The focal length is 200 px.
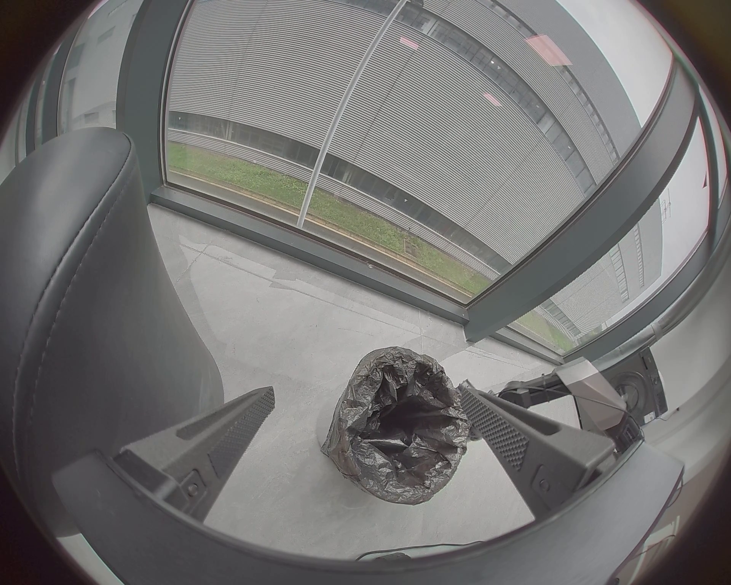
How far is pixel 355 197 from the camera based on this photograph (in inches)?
21.88

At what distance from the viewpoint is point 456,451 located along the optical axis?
0.245 m

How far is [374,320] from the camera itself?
2.116 feet

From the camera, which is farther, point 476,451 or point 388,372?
point 476,451

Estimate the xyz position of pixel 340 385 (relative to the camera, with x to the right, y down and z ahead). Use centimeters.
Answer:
(-6.3, 23.4, 47.3)

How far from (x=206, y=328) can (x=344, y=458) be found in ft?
1.382

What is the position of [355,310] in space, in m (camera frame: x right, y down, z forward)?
(-0.034, 0.055, 0.630)

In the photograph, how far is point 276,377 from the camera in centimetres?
41.4

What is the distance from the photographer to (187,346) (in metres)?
0.169

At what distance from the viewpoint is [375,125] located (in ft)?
1.314

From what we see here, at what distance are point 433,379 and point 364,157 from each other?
1.810 ft

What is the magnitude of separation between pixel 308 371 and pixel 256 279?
0.297 metres

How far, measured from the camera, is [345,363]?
1.687ft

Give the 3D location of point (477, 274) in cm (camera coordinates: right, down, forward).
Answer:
(45.5, -7.5, 73.8)

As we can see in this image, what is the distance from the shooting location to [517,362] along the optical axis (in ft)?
3.052

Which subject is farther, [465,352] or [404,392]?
[465,352]

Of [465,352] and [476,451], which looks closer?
[476,451]

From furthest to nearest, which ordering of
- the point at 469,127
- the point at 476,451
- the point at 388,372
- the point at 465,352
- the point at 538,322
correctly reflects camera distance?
the point at 538,322 → the point at 465,352 → the point at 476,451 → the point at 469,127 → the point at 388,372

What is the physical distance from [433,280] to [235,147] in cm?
83.6

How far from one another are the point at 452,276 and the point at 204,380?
810mm

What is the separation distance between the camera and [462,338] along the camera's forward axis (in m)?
0.806

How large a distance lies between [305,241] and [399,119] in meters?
0.461

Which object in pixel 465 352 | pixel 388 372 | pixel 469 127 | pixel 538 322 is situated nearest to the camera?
pixel 388 372
